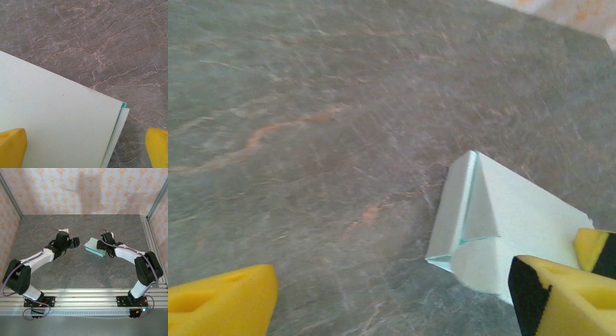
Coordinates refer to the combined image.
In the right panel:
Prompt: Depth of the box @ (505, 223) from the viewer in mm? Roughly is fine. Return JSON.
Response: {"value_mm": 204}

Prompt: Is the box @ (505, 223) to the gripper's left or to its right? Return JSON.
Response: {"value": "right"}

